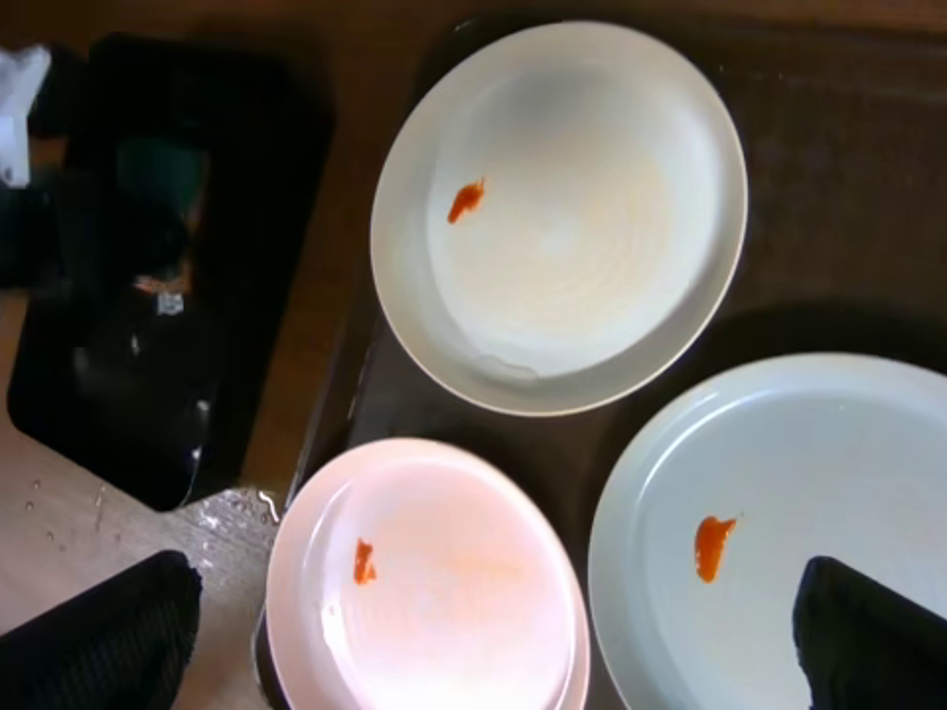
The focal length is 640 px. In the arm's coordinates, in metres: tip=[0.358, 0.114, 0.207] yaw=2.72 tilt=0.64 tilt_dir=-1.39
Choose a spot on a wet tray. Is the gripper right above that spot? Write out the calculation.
Wet tray: pixel (930, 154)
Where the gripper would land: (680, 467)
Gap right in the picture: about 0.104 m
Gap up in the picture: about 0.134 m
Picture right, in the arm's axes = (cos(yaw), sin(yaw)) = (cos(2.72), sin(2.72)) = (-0.912, 0.409)
Picture up, in the arm's axes = (-sin(yaw), cos(yaw)) = (-0.409, -0.912)
Move = gap right * picture right + gap up * picture up = 0.104 * (-0.912, 0.409) + 0.134 * (-0.409, -0.912) = (-0.150, -0.080) m
New position = tip + move = (0.358, 0.114) + (-0.150, -0.080) = (0.208, 0.034) m
Distance to move = sqrt((-0.150)^2 + (-0.080)^2) = 0.170 m
Lined up (within 0.02 m)? 0.170 >= 0.02, so no
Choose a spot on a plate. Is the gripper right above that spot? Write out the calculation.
Plate: pixel (559, 210)
Where the gripper would land: (680, 467)
Gap right in the picture: about -0.059 m
Gap up in the picture: about 0.128 m
Picture right, in the arm's axes = (cos(yaw), sin(yaw)) = (cos(2.72), sin(2.72)) = (-0.912, 0.409)
Picture up, in the arm's axes = (-sin(yaw), cos(yaw)) = (-0.409, -0.912)
Move = gap right * picture right + gap up * picture up = -0.059 * (-0.912, 0.409) + 0.128 * (-0.409, -0.912) = (0.001, -0.141) m
New position = tip + move = (0.358, 0.114) + (0.001, -0.141) = (0.359, -0.027) m
Distance to move = sqrt(0.001^2 + (-0.141)^2) = 0.141 m
Lined up (within 0.02 m)? 0.141 >= 0.02, so no
